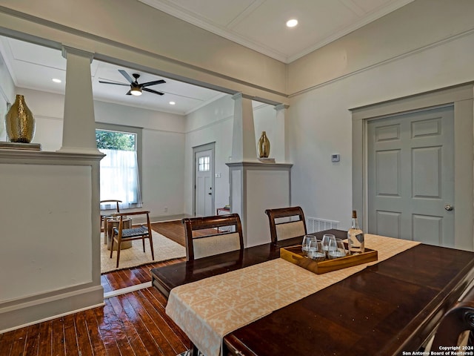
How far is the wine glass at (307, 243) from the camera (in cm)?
139.0
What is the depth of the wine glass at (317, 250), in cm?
136.2
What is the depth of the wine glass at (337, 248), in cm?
133.9
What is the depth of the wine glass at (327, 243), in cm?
136.8
